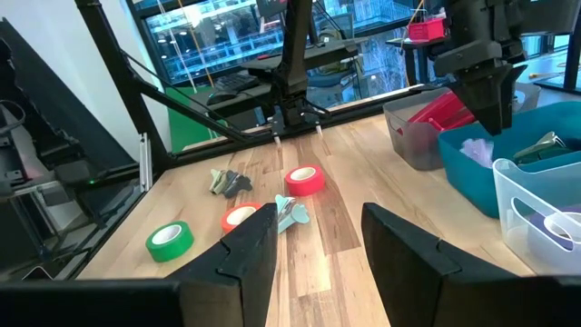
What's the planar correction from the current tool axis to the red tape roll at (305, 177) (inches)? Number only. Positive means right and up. 0.2, -5.4
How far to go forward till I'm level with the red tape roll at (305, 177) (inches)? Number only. 14.0
